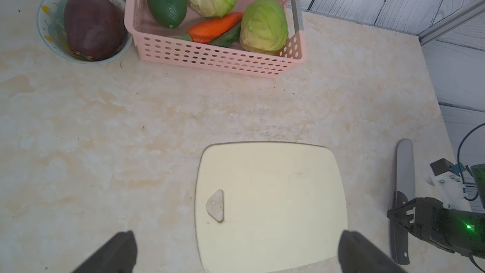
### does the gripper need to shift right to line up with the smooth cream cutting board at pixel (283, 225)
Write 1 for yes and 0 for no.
1

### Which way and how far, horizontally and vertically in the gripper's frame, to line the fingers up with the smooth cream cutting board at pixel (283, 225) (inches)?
right 3.8 inches, down 9.8 inches

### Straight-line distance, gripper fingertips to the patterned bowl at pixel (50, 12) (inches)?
14.5 inches

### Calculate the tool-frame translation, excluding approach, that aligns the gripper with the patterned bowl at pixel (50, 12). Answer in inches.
left 9.7 inches, up 2.4 inches

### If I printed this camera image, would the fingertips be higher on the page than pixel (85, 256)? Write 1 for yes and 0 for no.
1

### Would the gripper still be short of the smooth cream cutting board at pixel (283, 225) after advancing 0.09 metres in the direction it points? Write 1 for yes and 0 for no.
1

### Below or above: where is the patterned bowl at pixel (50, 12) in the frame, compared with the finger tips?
above

